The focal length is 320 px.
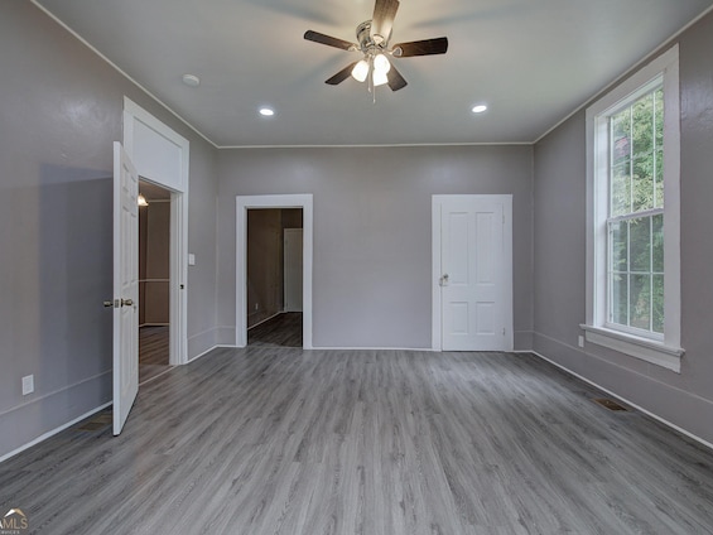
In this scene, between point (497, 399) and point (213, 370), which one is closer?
point (497, 399)

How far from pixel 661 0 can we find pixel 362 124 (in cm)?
249

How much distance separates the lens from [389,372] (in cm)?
348

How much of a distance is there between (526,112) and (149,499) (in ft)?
14.6

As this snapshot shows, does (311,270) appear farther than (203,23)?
Yes

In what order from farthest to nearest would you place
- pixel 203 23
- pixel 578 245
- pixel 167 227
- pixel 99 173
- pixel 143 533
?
pixel 167 227
pixel 578 245
pixel 99 173
pixel 203 23
pixel 143 533

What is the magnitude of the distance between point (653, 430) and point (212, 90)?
4.52 meters

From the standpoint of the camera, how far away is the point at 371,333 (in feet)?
14.3

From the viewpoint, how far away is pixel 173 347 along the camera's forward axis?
3670 mm

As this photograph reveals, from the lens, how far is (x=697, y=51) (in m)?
2.18

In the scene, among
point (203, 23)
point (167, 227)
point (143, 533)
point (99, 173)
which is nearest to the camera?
point (143, 533)

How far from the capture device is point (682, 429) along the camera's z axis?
2251 millimetres

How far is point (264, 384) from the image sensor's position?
10.2 ft

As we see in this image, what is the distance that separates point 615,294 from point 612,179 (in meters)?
1.10

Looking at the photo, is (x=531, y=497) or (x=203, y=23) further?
(x=203, y=23)

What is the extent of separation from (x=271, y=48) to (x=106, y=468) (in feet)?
9.76

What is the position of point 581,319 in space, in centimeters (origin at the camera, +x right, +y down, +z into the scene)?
(234, 55, 335)

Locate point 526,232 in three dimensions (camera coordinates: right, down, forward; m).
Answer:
(2.28, -0.47, 4.29)

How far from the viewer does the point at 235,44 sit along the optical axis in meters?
2.36

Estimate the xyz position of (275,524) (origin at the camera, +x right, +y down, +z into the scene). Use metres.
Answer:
(-0.36, 1.15, 1.42)

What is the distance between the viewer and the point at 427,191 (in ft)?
14.2

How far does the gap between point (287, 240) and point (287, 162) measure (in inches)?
152

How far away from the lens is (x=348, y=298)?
173 inches
